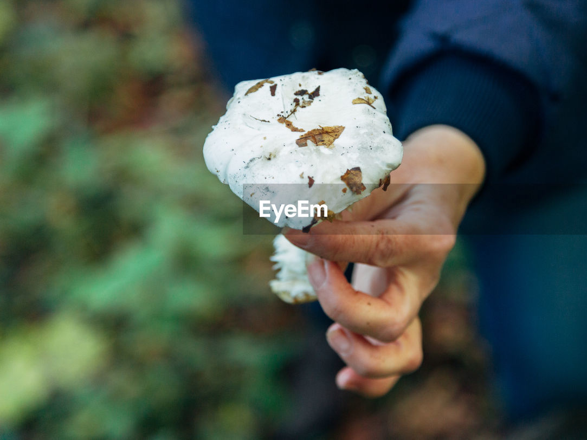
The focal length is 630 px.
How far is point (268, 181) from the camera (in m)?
0.233
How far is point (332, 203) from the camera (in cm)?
23.4
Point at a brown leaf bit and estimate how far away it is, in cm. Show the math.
Pixel: (321, 136)
Edges: (296, 142), (344, 129)
Apparent span = sqrt((344 - 296)^2 + (142 - 129)^2) = 50 px
Actual span: about 1.9 cm
Distance from the camera = focal length * actual span / apparent span = 630 * 1.9 / 50 = 23.9 cm
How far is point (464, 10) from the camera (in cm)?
32.9
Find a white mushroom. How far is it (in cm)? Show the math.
Pixel: (303, 152)
Edges: (272, 285), (342, 69)
Apparent span = sqrt((342 - 272)^2 + (285 - 69)^2) = 227 px
Actual span: about 8.8 cm
Distance from the camera = focal length * actual span / apparent span = 630 * 8.8 / 227 = 24.4 cm
